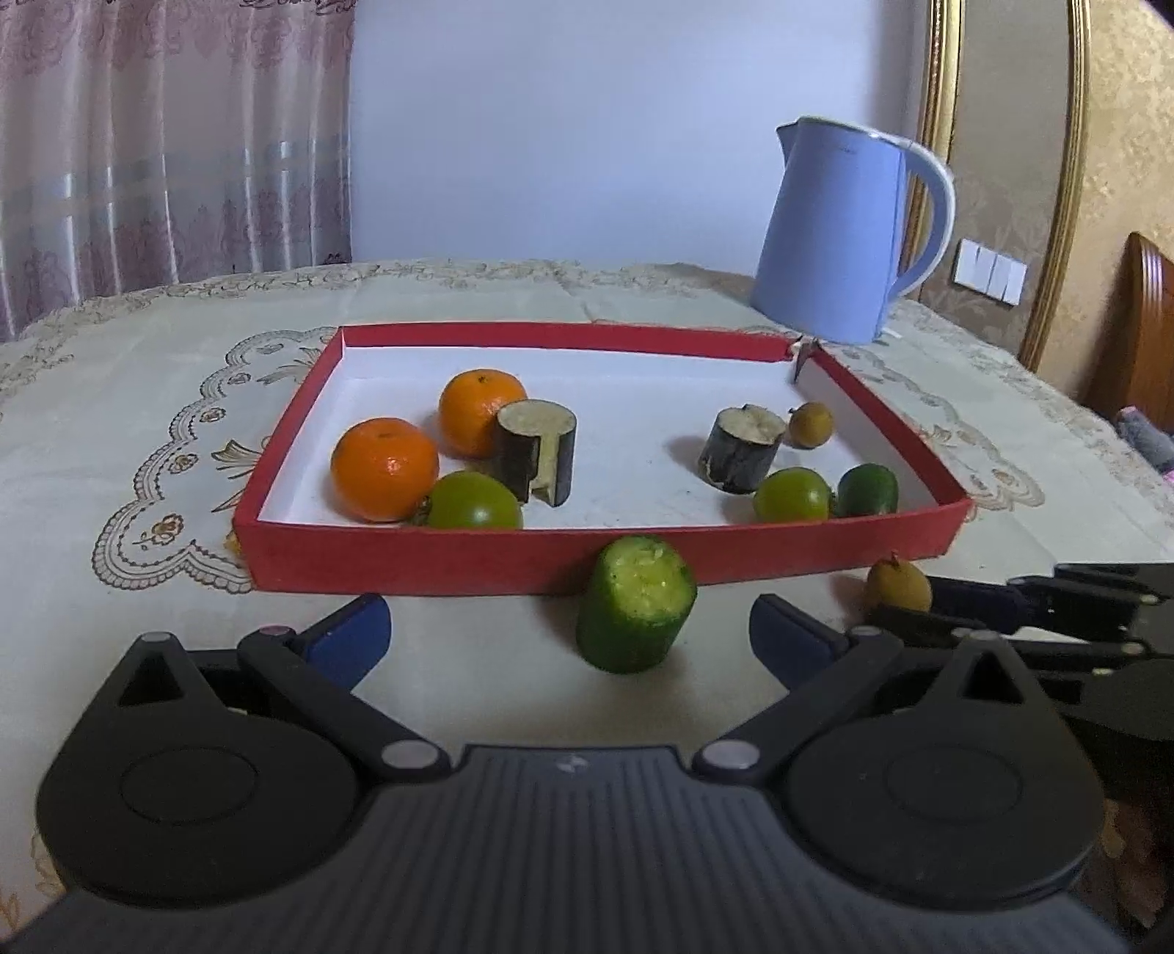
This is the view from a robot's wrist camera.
1. To put the blue kettle where the green cucumber chunk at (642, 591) is, should it go right or left in the photo? Answer in JSON.
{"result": "left"}
2. Would the green cucumber chunk turn out too wide for fingers spreading to 0.6 inches? Answer in JSON.
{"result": true}
3. Toward which side of the frame must the blue kettle be moved to get to the red tray at (633, 382)? Say left or right. Answer in JSON.
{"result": "left"}
